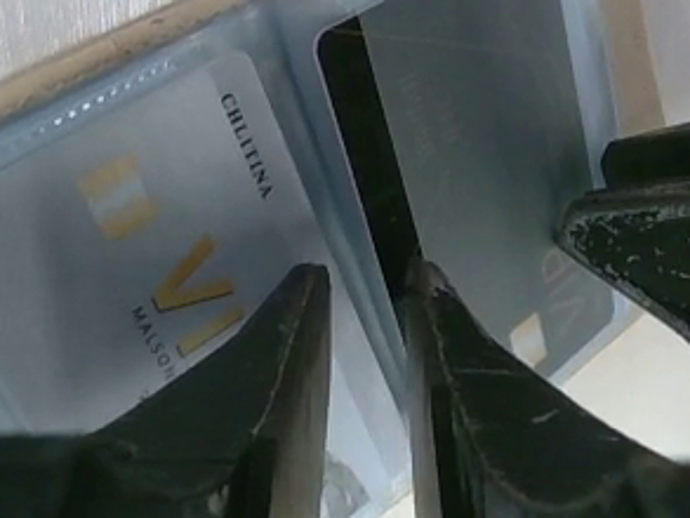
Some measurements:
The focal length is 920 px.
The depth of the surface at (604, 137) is 184 millimetres.
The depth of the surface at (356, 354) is 164 millimetres.
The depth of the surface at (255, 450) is 76 millimetres.
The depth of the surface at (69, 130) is 136 millimetres.
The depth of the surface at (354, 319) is 162 millimetres.
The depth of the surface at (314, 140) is 152 millimetres.
